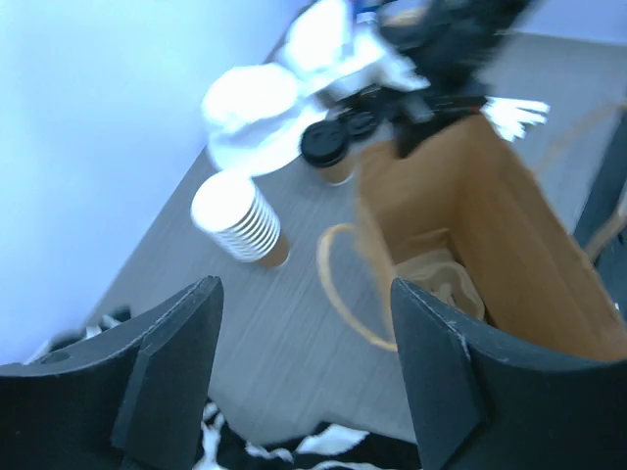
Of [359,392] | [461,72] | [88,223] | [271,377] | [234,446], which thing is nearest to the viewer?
[461,72]

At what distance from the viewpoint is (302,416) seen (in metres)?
0.56

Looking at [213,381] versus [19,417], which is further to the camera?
[213,381]

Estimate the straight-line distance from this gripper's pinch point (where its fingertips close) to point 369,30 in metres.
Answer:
0.19

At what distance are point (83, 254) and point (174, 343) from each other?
0.72 metres

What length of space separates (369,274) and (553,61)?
50.3 centimetres

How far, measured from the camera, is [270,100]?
0.69 metres

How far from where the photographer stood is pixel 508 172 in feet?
1.06

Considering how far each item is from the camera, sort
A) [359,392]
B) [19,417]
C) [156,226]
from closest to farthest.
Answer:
[19,417]
[359,392]
[156,226]

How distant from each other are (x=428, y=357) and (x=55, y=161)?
27.01 inches

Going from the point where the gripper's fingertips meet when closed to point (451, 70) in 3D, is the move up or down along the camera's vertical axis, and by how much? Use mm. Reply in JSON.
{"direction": "up", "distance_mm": 126}

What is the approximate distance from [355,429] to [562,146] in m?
0.54

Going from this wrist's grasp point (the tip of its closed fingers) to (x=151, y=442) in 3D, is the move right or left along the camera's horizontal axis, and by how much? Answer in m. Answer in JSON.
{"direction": "left", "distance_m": 0.032}

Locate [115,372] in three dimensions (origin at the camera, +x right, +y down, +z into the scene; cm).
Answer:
(-3.5, 2.4, 6.6)

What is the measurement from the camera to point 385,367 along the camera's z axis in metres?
0.56

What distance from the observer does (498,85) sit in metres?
0.69

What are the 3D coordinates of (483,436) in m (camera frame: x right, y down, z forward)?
(0.031, 0.037, 0.070)

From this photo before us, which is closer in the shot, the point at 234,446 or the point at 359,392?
the point at 234,446

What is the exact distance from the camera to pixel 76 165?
0.63 meters

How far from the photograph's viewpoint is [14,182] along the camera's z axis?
56.7 cm

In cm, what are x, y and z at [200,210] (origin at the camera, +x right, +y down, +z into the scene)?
(-15.2, -3.6, 51.1)

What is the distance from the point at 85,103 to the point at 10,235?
0.778 ft

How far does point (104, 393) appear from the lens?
0.06 m

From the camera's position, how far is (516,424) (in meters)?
0.06

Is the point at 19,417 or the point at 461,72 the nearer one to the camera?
the point at 19,417

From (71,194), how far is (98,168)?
6.2 centimetres

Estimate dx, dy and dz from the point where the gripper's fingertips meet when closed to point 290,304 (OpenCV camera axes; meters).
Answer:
(-0.036, 0.093, 0.490)
